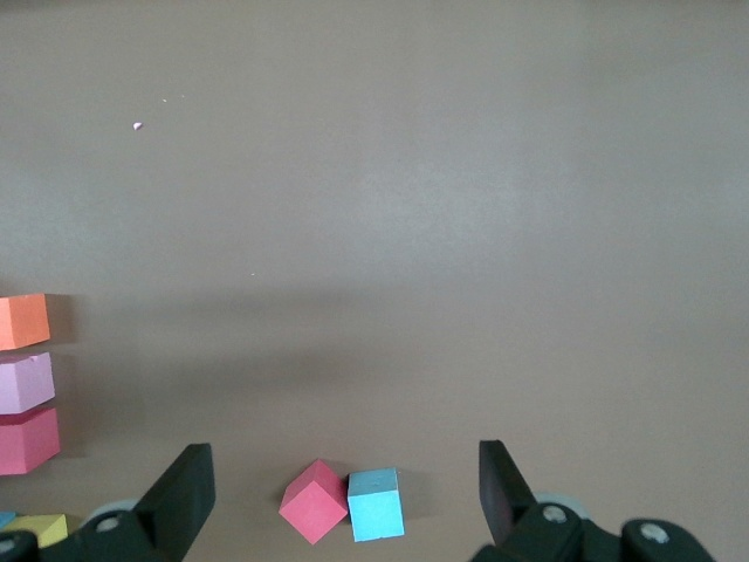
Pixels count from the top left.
> Distance of the blue block at (376,509) from the gripper fingertips? Tell me briefly.
Approximately 43.9 centimeters.
